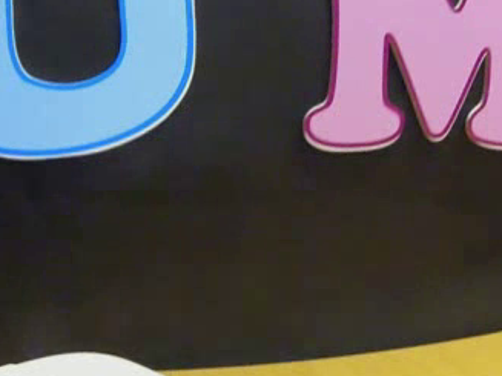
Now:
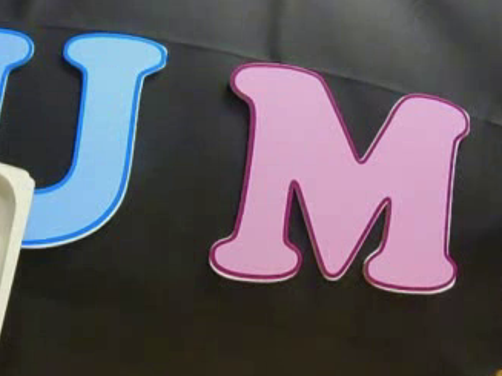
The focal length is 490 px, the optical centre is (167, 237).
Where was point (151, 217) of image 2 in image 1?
[227, 93]
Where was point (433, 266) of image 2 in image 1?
out of view
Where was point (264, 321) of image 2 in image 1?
[366, 194]
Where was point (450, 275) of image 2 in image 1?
out of view
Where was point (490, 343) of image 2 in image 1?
out of view
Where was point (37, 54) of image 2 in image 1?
out of view
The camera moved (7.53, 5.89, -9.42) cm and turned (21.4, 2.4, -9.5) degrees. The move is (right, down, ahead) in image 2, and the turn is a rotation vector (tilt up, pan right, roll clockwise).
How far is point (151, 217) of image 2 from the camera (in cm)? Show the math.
Same point in image 1: (227, 93)
Lens distortion: too large to triangulate
Depth by eye ≈ 59.9 cm
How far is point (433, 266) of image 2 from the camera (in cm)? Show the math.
Same point in image 1: out of view, so can't triangulate
Depth by eye ≈ 61.3 cm
